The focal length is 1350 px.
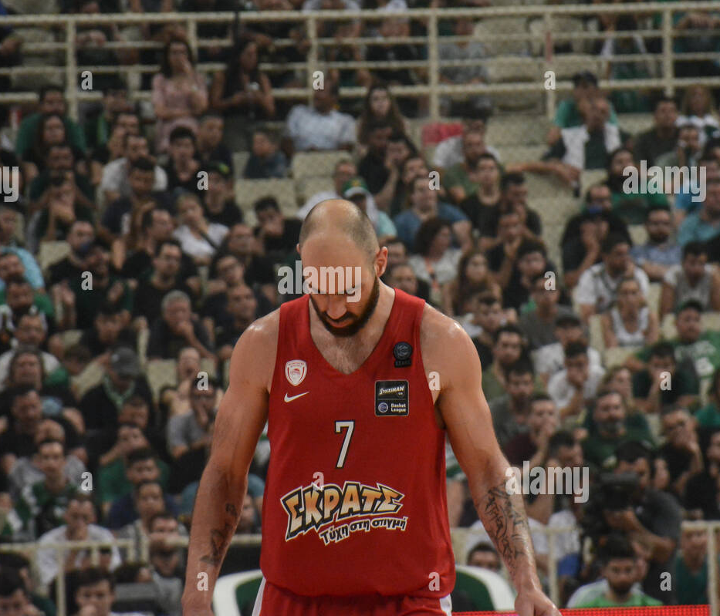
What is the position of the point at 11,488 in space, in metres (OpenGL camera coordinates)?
(-1.59, -0.83, -6.13)

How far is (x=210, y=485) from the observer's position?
133 inches

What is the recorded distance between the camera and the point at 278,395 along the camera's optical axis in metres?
3.34

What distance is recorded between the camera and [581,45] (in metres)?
8.06

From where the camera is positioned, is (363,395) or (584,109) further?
(584,109)

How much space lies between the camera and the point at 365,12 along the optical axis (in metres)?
7.39

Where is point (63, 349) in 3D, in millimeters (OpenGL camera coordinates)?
(-1447, -203, -6568)

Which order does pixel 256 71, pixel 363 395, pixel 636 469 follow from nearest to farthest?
pixel 363 395, pixel 636 469, pixel 256 71

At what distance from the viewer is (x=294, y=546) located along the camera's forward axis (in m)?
3.27

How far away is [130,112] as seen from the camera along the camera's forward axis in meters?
7.24

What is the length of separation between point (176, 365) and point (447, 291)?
1.39m

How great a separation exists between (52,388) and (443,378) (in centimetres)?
355

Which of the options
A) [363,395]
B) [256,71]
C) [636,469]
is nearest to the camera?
[363,395]

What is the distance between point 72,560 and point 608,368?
269 centimetres

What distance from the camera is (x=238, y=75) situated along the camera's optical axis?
738 centimetres

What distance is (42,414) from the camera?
6318 millimetres

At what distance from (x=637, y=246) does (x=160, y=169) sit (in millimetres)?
2518

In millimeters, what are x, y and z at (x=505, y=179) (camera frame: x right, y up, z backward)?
(763, 674, -7113)

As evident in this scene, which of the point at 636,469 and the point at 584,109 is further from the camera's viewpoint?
the point at 584,109

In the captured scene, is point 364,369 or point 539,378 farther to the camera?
point 539,378

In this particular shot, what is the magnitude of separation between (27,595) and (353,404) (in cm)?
305

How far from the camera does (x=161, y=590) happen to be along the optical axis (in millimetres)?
5840

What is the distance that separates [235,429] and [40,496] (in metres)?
3.00
